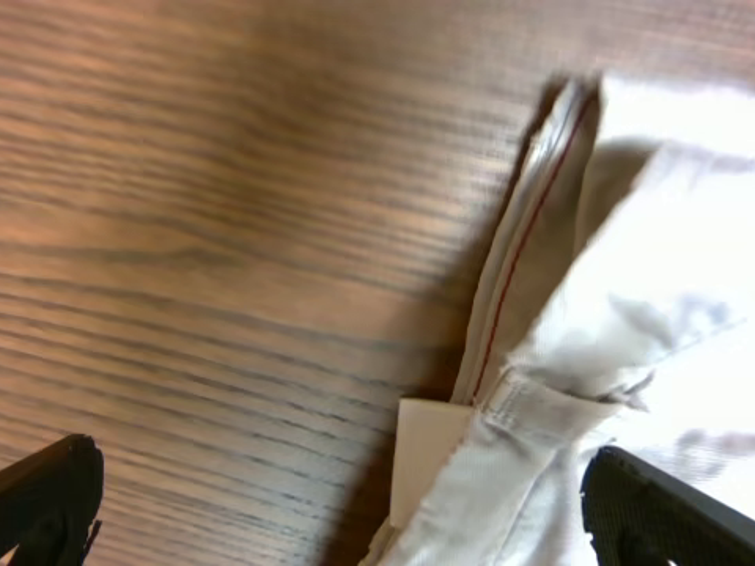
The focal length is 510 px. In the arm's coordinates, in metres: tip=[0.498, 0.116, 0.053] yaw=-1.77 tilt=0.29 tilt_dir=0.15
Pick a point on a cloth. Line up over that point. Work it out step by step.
Cloth: at (741, 356)
Spot straight below the gripper: (364, 365)
Gap right in the image ≈ 0.103 m
Gap up in the image ≈ 0.007 m
Image right, in the arm's axes = (cos(yaw), sin(yaw)) = (cos(-1.77), sin(-1.77)) = (-0.198, -0.980)
Image up, in the arm's axes = (-sin(yaw), cos(yaw)) = (0.980, -0.198)
Move = gap right * image right + gap up * image up = 0.103 * (-0.198, -0.980) + 0.007 * (0.980, -0.198) = (-0.014, -0.102) m
New position = tip + move = (0.498, 0.116) + (-0.014, -0.102) = (0.484, 0.014) m
Length of the move = sqrt((-0.014)^2 + (-0.102)^2) = 0.103 m
Lined up to begin with (within 0.02 m)? 0.103 >= 0.02, so no
